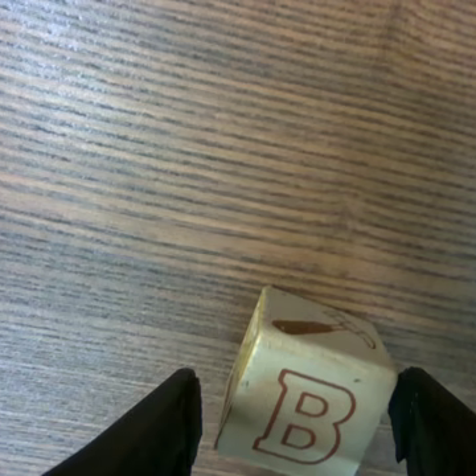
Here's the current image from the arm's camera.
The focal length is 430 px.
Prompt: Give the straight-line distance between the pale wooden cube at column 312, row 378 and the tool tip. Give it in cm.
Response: 1.0

